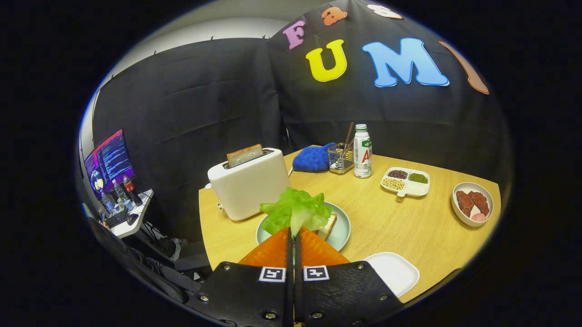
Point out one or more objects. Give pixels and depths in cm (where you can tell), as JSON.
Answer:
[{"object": "bread slice", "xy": [328, 226]}, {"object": "toaster", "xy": [248, 184], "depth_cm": 37.2}, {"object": "greens", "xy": [296, 210]}, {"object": "white tray", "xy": [396, 271]}]

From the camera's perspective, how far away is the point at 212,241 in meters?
0.30

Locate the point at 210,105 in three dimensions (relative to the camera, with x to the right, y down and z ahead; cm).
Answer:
(-62.0, -53.5, 86.1)

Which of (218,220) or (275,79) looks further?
(275,79)

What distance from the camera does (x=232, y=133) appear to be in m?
1.02

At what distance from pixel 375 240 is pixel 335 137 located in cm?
72.0

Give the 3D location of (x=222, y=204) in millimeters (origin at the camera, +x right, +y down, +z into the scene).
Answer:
(-198, 108, 358)

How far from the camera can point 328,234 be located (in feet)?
0.88

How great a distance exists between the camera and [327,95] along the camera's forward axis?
73.6 centimetres

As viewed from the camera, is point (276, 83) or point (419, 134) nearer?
point (419, 134)

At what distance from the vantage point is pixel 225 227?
1.181 feet

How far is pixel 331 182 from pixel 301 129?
0.69 metres

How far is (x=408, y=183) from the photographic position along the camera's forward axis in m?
0.36

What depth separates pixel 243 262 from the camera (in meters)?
0.07

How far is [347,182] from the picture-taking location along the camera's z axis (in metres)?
0.49

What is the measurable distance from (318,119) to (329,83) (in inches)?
11.00

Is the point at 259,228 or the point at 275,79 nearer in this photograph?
the point at 259,228

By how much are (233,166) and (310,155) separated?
0.35 metres
